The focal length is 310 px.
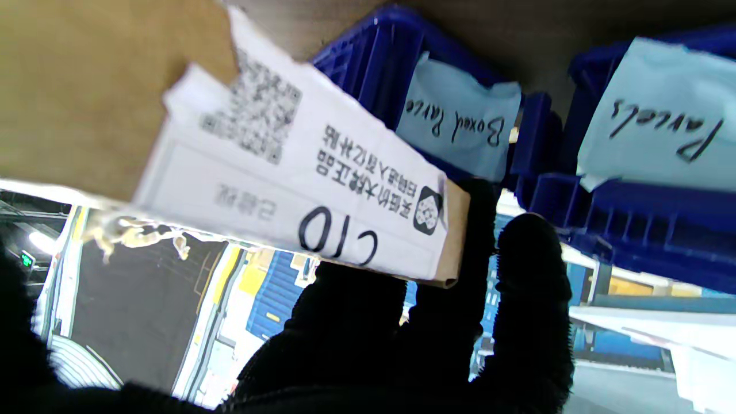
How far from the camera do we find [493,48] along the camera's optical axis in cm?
27.3

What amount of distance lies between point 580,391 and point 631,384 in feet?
0.184

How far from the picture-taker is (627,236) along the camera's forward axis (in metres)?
0.192

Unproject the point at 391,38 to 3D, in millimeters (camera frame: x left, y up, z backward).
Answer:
(-30, 135, -244)

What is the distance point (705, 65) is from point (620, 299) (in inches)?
12.44

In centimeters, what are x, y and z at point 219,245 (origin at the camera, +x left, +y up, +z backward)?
(28.8, -7.2, -68.0)

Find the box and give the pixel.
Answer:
(81, 86)

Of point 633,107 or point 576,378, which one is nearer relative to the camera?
point 633,107

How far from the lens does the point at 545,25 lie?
227 millimetres

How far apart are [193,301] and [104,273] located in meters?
0.318

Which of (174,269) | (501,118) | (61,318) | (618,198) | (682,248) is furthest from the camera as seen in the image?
(61,318)

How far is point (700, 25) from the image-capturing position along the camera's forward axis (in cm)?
18.9

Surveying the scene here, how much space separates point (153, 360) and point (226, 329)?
9.15 inches

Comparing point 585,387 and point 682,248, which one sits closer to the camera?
point 682,248

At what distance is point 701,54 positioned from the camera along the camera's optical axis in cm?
18.3

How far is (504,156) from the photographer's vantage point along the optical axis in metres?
0.316

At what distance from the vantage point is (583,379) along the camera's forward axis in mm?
385

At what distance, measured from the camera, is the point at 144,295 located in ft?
2.449
